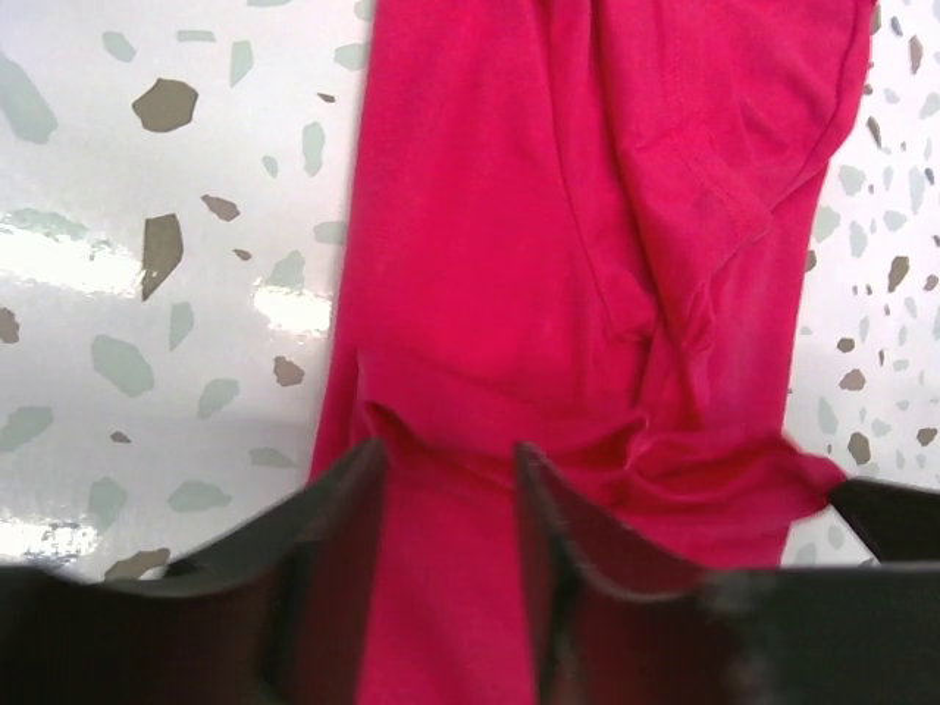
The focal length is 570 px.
Question: what's the side-to-side gap from the fingers to the pink cloth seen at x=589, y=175
A rough figure will do.
Answer: right 2 inches

Question: How much does the wrist need to advance for the fingertips to be even with the pink cloth? A rough figure will do.
Answer: 5 inches

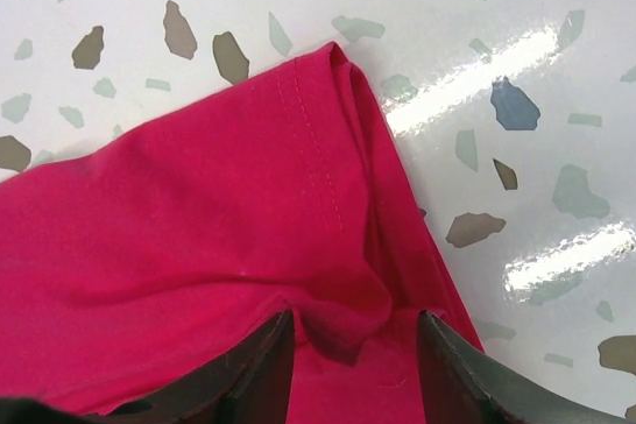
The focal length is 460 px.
Question: what's the side-to-side gap from the fingers to the pink cloth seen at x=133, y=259
A rough figure will do.
Answer: left 4 inches

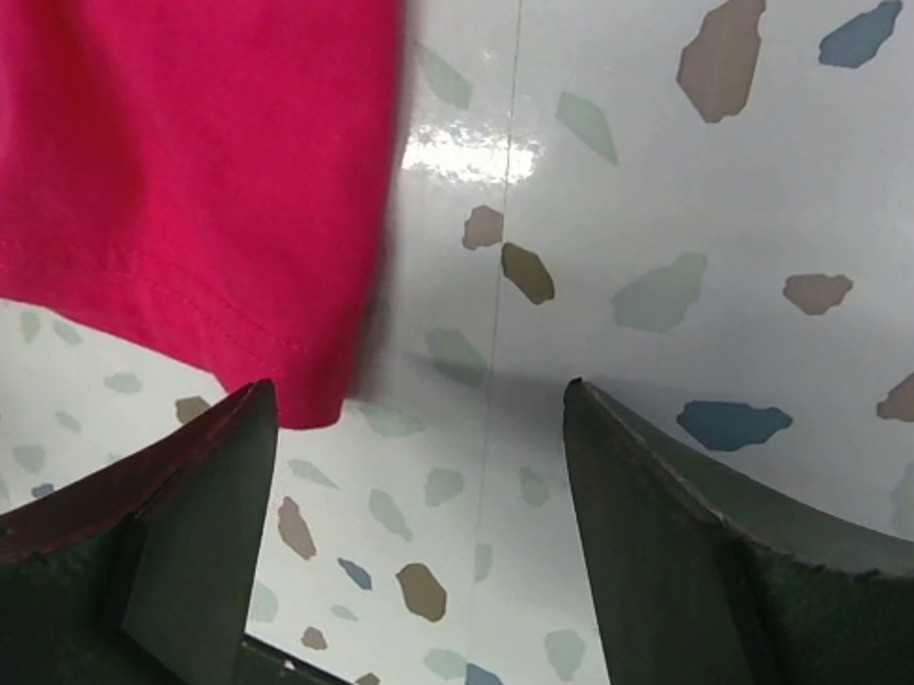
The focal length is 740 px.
Question: what's the side-to-side gap from the fingers to the pink cloth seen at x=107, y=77
A rough figure will do.
Answer: left 3 inches

